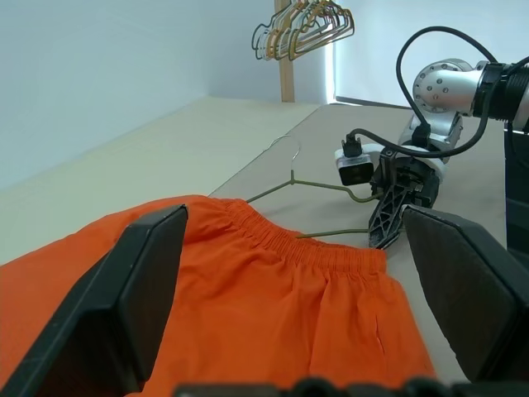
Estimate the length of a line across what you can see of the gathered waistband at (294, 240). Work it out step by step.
Real size ≈ 18.5 cm
Opposite edges: (230, 217), (378, 271)
Size in the image = √((378 − 230)² + (271 − 217)²) = 158 px
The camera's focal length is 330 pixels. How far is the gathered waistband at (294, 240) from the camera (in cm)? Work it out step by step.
Distance from the camera = focal length × real size ÷ size in the image = 330 × 18.5 ÷ 158 = 38.6 cm
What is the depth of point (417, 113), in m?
0.389
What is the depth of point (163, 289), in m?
0.080
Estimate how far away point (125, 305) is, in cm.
6.2
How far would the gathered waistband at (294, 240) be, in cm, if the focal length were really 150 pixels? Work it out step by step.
Distance from the camera = focal length × real size ÷ size in the image = 150 × 18.5 ÷ 158 = 17.6 cm
